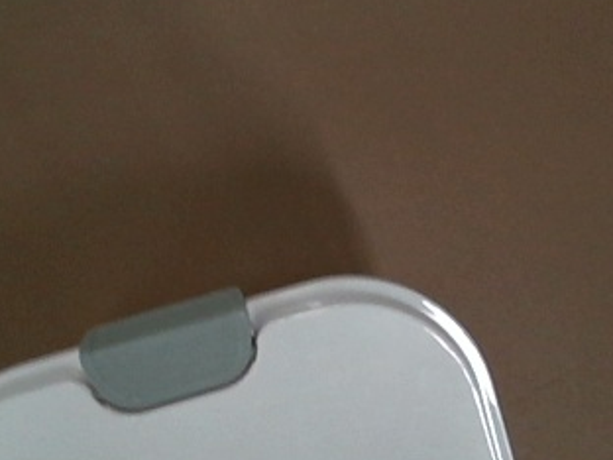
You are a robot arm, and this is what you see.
Question: Locate the lid with one point. Answer in JSON.
Answer: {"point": [331, 425]}

Question: Tell me how far it is between the clip @ (166, 350) and the point at (610, 268). Measure in centimeters. Answer in JSON.
Answer: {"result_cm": 29.0}

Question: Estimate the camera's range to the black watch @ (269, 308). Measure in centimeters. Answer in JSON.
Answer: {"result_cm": null}

Question: Where along the depth axis is the point at (525, 8), counting from the camera? Measure in centimeters. Answer in JSON.
Answer: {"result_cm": 43.5}

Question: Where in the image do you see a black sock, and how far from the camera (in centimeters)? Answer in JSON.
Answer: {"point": null, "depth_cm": null}

